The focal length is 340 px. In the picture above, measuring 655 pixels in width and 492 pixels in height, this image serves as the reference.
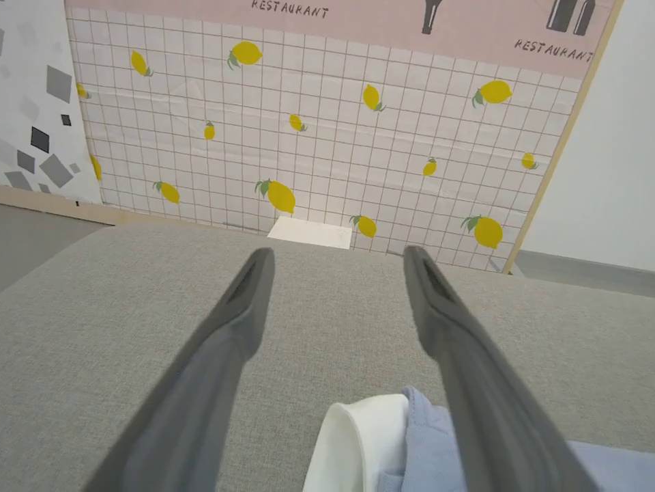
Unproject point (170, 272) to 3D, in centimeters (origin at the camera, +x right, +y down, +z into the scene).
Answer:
(-16.9, 2.8, 35.8)

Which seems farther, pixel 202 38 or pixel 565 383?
pixel 202 38

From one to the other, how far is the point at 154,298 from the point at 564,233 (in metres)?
1.206

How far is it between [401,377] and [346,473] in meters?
0.089

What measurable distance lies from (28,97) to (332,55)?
2.751ft

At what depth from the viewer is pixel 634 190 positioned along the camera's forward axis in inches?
38.28

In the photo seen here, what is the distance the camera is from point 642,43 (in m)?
0.784

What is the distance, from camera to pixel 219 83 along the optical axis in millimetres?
794

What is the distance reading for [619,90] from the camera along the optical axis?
84.5 cm

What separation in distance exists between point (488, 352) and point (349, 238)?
2.758 feet

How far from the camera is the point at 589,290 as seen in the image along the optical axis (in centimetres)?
44.3

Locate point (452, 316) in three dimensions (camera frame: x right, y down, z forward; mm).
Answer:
(29, 16, 77)

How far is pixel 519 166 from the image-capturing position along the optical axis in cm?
80.9

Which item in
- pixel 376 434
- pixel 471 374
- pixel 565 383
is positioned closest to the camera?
pixel 471 374

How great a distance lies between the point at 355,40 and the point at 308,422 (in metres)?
0.757

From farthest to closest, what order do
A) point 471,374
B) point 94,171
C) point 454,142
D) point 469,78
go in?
1. point 94,171
2. point 454,142
3. point 469,78
4. point 471,374

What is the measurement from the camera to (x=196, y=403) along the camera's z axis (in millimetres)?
62

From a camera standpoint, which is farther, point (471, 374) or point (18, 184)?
point (18, 184)

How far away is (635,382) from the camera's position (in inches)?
11.43

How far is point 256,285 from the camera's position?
0.090 metres

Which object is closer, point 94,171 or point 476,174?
point 476,174

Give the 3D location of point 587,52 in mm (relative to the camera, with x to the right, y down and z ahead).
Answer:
(560, -417, 675)

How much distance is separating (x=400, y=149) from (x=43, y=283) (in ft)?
2.429
